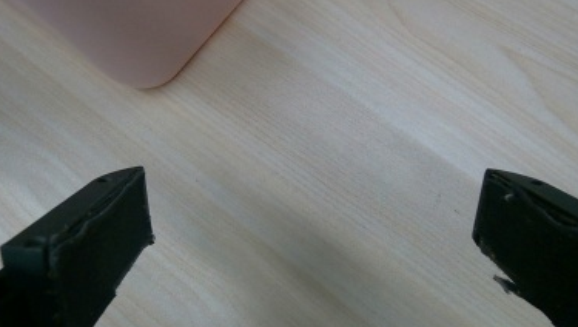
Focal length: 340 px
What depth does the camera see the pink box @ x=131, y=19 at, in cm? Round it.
Around 12cm.
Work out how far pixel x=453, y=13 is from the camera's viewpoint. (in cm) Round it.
Around 18cm.
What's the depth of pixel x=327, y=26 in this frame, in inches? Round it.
Around 7in.
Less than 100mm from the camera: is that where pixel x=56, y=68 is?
No.
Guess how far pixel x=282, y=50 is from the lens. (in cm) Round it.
Around 17cm.
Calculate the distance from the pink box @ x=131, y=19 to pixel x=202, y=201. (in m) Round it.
Around 0.08m.
